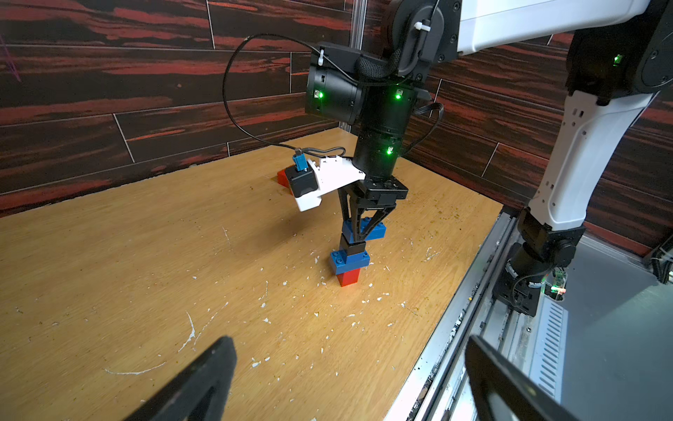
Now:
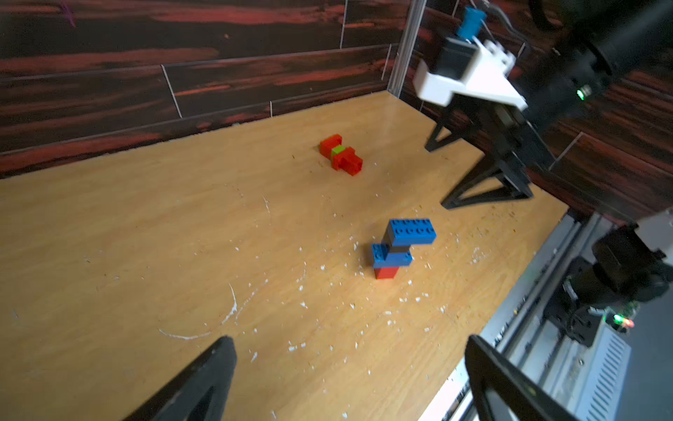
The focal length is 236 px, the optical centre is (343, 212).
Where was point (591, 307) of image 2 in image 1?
[529, 282]
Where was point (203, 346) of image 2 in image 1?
[156, 378]
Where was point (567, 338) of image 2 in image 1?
[515, 312]
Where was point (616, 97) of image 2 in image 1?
[514, 111]
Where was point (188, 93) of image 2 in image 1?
[141, 139]
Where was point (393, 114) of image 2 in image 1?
[346, 146]
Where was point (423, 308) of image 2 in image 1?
[385, 306]
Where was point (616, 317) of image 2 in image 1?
[552, 288]
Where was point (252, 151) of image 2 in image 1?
[211, 187]
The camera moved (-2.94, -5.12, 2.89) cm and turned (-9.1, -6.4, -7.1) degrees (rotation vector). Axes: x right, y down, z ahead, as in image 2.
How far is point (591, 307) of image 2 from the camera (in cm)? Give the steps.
Same point in image 1: (529, 282)
Lens distortion: small
Corrected for the turn = (529, 282) rotated by (9.1, 6.4, 7.1) degrees = (558, 273)
Disparity in y = 273 − 307 = -34 px
Pixels from centre = 273 − 212 = 61 px
Depth = (focal length × move down − pixels from centre × move ahead) ÷ disparity = (236 × (-5.12) − 61 × 2.89) ÷ (-34) = (-1208.32 − 176.29) ÷ (-34) = -1384.61 ÷ (-34) = 40.7 cm
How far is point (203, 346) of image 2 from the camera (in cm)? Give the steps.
Same point in image 1: (156, 378)
Lens distortion: small, but non-square pixels can throw off triangulation
Depth by eye ≈ 30.8 cm
